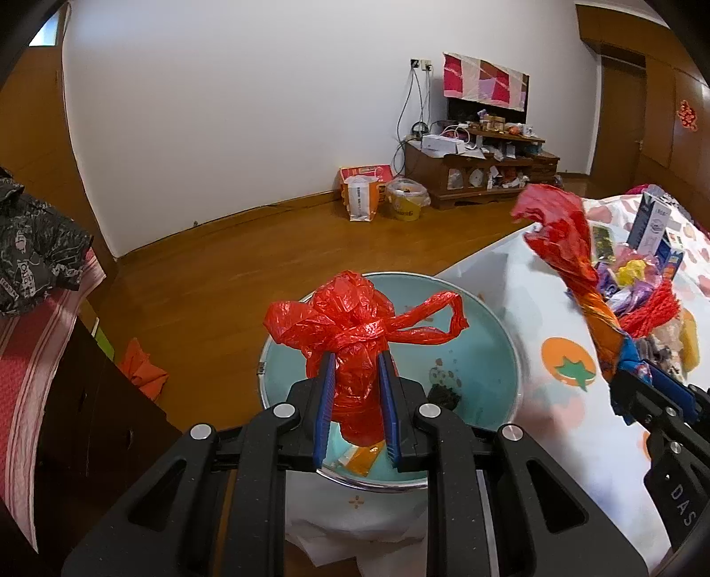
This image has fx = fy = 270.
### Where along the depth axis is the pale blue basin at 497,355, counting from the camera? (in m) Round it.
0.23

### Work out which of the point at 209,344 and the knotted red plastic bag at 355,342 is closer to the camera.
knotted red plastic bag at 355,342

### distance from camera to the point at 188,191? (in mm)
1539

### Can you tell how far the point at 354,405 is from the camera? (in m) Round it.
0.11

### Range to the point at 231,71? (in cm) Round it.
114

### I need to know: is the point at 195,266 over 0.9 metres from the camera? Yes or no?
Yes

